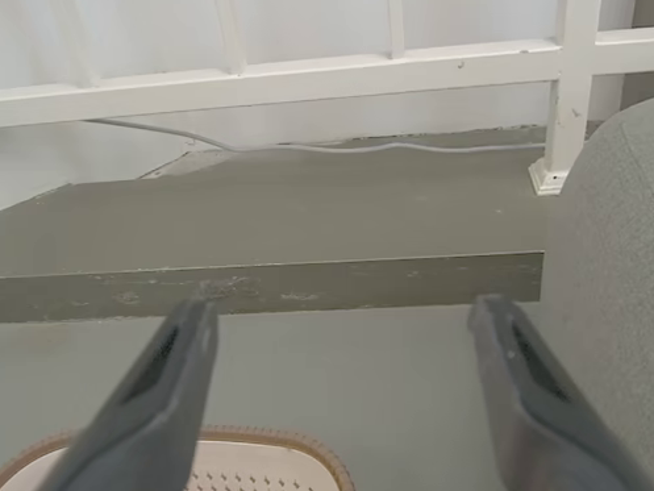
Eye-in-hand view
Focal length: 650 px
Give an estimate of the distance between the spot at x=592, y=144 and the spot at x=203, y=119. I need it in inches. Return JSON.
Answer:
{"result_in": 28.6}
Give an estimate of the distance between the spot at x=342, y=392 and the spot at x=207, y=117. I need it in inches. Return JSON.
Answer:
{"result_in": 22.3}
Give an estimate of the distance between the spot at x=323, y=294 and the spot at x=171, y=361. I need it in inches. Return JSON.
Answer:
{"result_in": 28.1}
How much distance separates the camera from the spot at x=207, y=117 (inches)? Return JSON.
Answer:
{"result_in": 42.2}
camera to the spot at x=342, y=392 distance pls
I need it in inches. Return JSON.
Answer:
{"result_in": 27.7}
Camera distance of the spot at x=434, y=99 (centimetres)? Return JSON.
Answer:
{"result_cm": 102.6}
